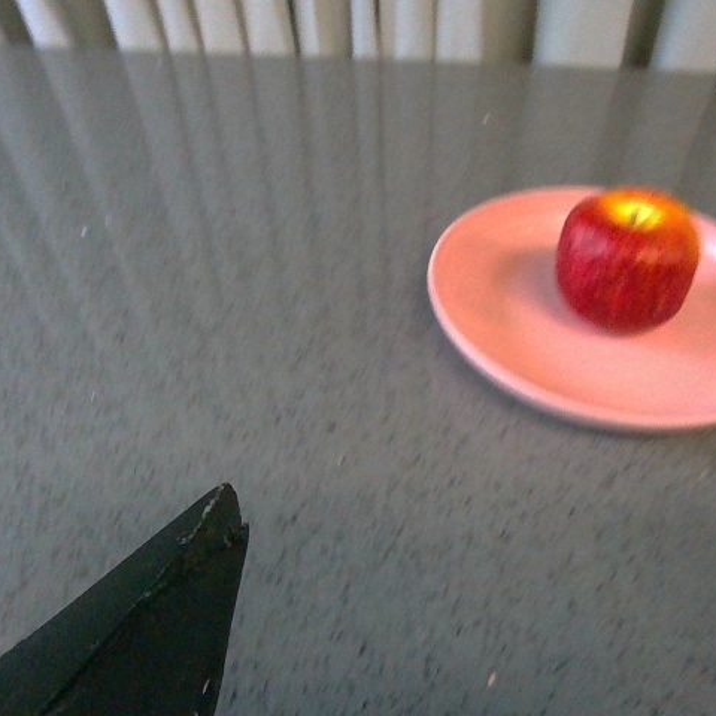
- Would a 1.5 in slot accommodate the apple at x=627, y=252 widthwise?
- Nope
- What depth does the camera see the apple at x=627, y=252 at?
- 27.3 cm
